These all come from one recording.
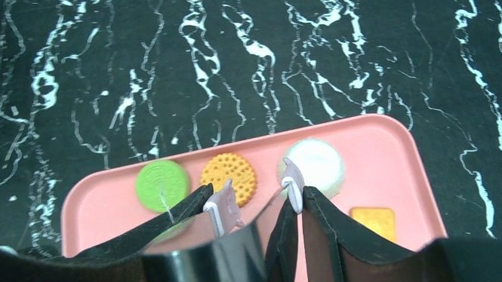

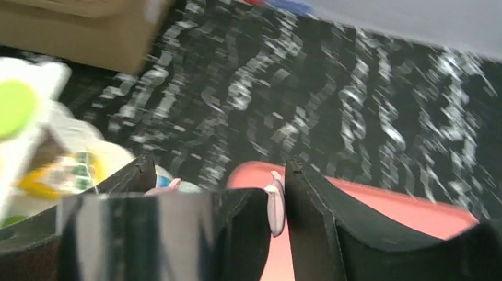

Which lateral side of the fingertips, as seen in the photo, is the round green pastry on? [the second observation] left
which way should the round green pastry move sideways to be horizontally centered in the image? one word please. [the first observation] right
